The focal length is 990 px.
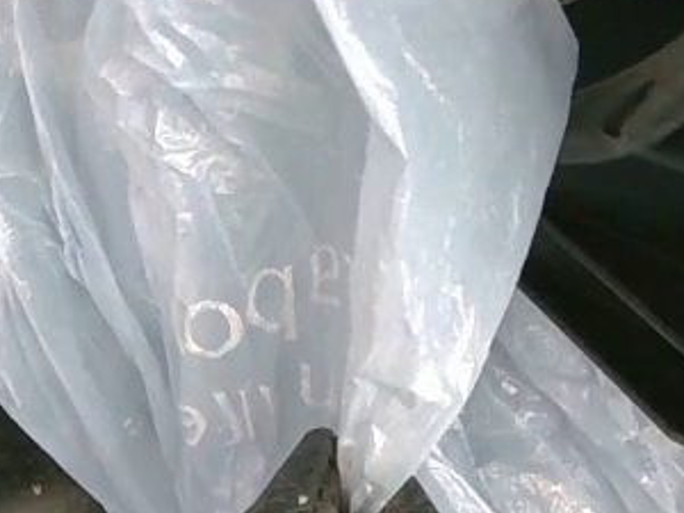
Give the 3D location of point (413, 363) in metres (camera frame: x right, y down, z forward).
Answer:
(0.010, 0.014, 0.131)

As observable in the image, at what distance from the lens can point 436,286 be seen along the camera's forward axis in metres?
0.134

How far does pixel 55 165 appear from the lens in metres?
0.175

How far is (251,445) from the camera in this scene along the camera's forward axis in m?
0.146

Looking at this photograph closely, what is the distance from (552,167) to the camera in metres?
0.147

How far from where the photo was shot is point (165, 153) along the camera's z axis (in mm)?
147

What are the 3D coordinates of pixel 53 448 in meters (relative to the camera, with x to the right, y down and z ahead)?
(-0.053, 0.036, 0.181)

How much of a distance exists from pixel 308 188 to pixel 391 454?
40mm

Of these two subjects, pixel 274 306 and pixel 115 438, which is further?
pixel 115 438

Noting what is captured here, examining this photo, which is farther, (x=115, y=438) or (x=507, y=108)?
(x=115, y=438)

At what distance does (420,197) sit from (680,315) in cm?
4.6

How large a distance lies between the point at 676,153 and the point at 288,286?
0.055m

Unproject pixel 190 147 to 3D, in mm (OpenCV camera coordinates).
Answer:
(-22, -16, 146)

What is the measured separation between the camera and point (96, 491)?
18.3 centimetres

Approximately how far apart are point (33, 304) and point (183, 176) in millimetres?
49

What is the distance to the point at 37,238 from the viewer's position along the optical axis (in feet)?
0.579

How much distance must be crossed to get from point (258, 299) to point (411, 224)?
0.026 metres

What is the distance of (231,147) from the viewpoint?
0.475ft

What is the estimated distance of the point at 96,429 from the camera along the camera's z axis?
0.590 ft
